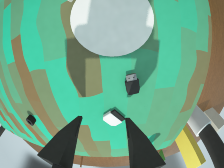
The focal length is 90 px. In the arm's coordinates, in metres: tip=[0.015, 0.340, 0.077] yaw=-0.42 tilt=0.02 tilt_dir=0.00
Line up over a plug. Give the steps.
Plug: at (113, 118)
Spot straight below the gripper: (104, 106)
Error right in the image ~ 0.017 m
Error up in the image ~ -0.020 m
Image right, in the arm's axes = (cos(yaw), sin(yaw)) = (cos(-0.42), sin(-0.42)) = (0.913, -0.408)
Image up, in the arm's axes = (-sin(yaw), cos(yaw)) = (0.408, 0.913)
Move = error right * image right + error up * image up = 0.017 * (0.913, -0.408) + (-0.020) * (0.408, 0.913) = (0.007, -0.025) m
Target = tip + move = (0.015, 0.340) + (0.007, -0.025) = (0.022, 0.315) m
Distance to move = sqrt(0.007**2 + (-0.025)**2) = 0.026 m
Already lined up (within 0.02 m)? 0.026 >= 0.02, so no
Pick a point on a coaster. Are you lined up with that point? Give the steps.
Coaster: at (112, 25)
Spot straight below the gripper: (104, 106)
Error right in the image ~ 0.011 m
Error up in the image ~ 0.121 m
Image right, in the arm's axes = (cos(yaw), sin(yaw)) = (cos(-0.42), sin(-0.42)) = (0.913, -0.408)
Image up, in the arm's axes = (-sin(yaw), cos(yaw)) = (0.408, 0.913)
Move = error right * image right + error up * image up = 0.011 * (0.913, -0.408) + 0.121 * (0.408, 0.913) = (0.059, 0.106) m
Target = tip + move = (0.015, 0.340) + (0.059, 0.106) = (0.074, 0.446) m
Distance to move = sqrt(0.059**2 + 0.106**2) = 0.121 m
Lined up (within 0.02 m)? 0.121 >= 0.02, so no
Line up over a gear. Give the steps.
Gear: at (31, 120)
Spot straight below the gripper: (104, 106)
Error right in the image ~ -0.189 m
Error up in the image ~ -0.056 m
Image right, in the arm's axes = (cos(yaw), sin(yaw)) = (cos(-0.42), sin(-0.42)) = (0.913, -0.408)
Image up, in the arm's axes = (-sin(yaw), cos(yaw)) = (0.408, 0.913)
Move = error right * image right + error up * image up = -0.189 * (0.913, -0.408) + (-0.056) * (0.408, 0.913) = (-0.195, 0.026) m
Target = tip + move = (0.015, 0.340) + (-0.195, 0.026) = (-0.180, 0.366) m
Distance to move = sqrt((-0.195)**2 + 0.026**2) = 0.197 m
Already lined up (within 0.02 m)? 0.197 >= 0.02, so no
